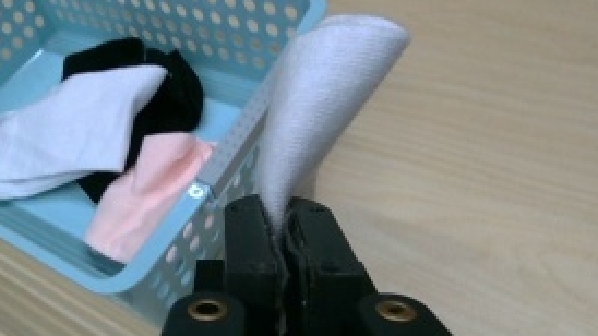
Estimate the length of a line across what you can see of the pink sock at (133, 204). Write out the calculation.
Real size ≈ 9.3 cm
Edges: (98, 252), (188, 134)
Size in the image = √((188 - 98)² + (252 - 134)²) = 148 px
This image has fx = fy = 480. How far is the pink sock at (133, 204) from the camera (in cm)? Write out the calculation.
Distance = focal length × real size / size in the image = 480 × 9.3 / 148 = 30.2 cm
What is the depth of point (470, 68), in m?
0.331
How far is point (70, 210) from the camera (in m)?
0.332
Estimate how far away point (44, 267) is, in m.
0.313
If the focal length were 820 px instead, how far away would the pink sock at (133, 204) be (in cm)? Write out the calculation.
Distance = focal length × real size / size in the image = 820 × 9.3 / 148 = 51.5 cm
